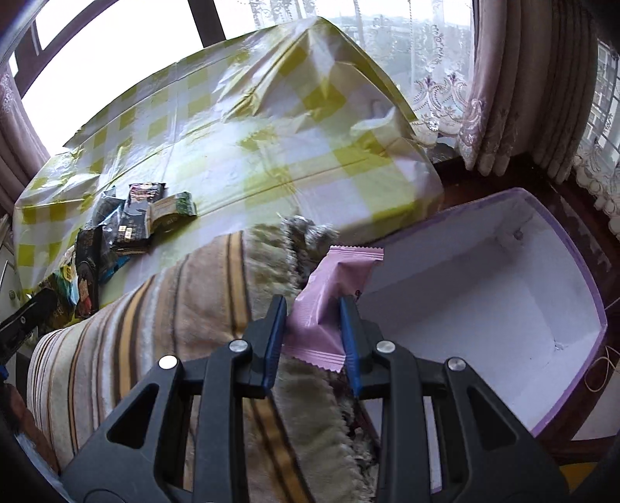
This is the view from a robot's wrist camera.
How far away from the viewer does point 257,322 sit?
0.097 m
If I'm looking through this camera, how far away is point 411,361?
0.070 m
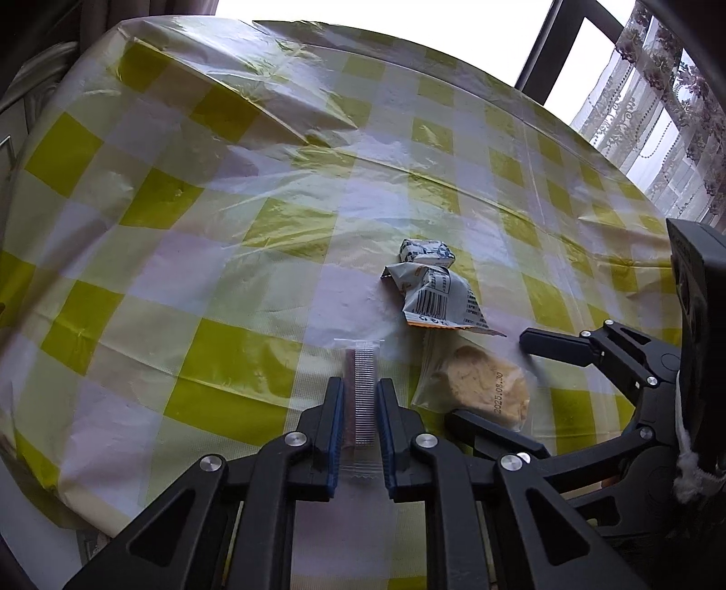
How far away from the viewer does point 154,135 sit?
0.150 m
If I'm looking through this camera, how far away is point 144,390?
0.101 m
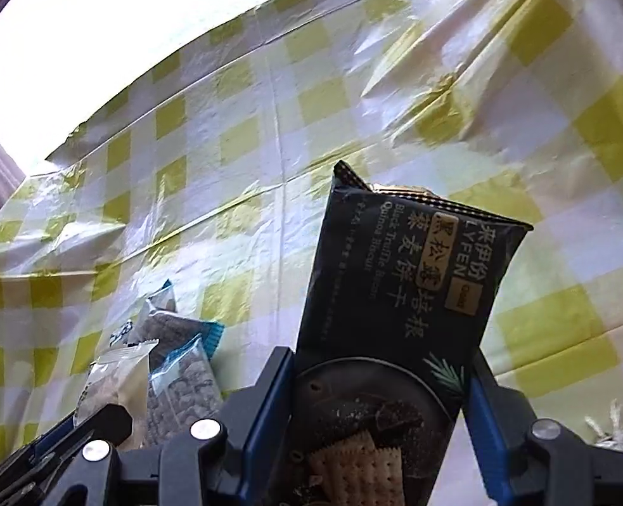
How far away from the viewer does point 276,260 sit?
0.323 m
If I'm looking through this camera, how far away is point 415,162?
0.314 m
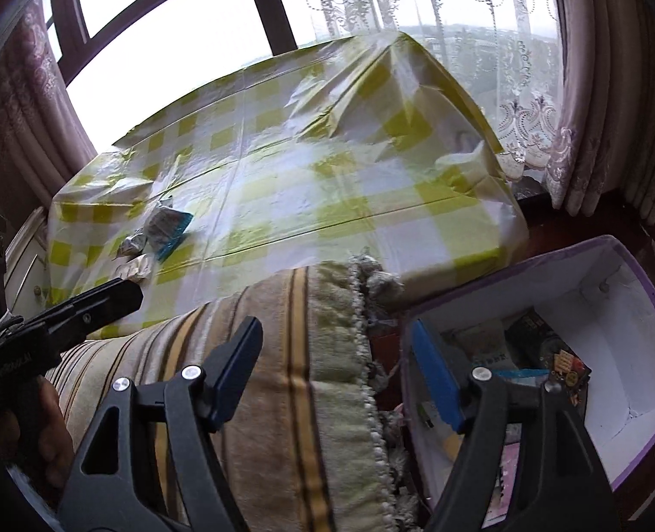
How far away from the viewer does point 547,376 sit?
0.199 m
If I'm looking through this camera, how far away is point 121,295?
0.114 m
